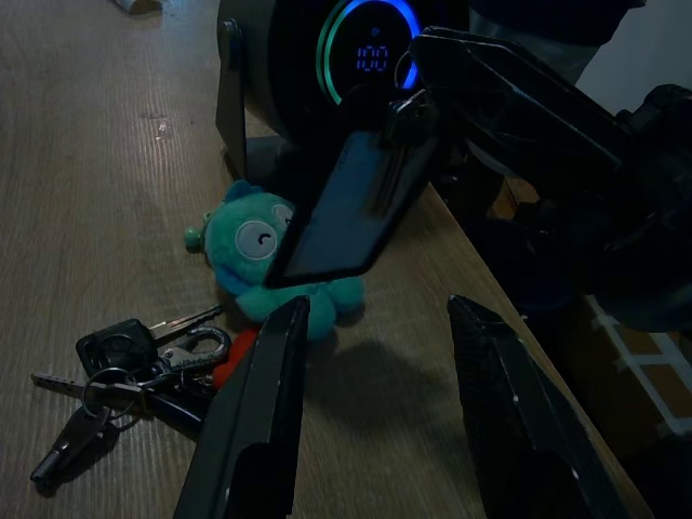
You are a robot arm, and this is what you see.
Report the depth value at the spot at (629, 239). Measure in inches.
5.2in
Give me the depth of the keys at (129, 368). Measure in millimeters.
220mm
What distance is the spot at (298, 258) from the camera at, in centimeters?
20.8cm
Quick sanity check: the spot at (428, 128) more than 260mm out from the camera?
nope
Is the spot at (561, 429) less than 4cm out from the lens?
nope
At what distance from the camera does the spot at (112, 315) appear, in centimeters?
24.8cm
